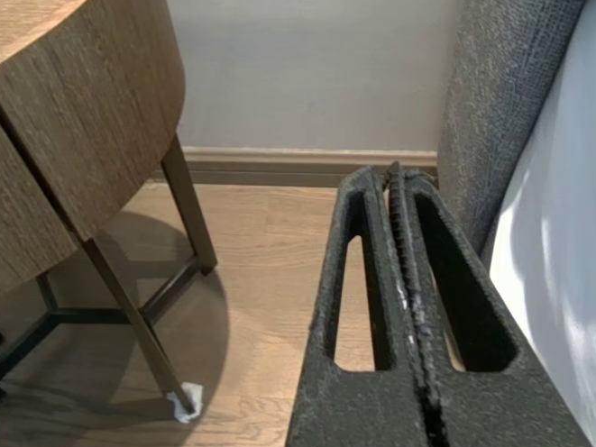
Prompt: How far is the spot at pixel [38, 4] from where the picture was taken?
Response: About 32.0 centimetres from the camera.

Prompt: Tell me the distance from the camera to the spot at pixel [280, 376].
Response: The depth is 85.2 centimetres.

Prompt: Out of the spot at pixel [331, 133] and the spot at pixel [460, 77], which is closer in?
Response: The spot at pixel [460, 77] is nearer the lens.

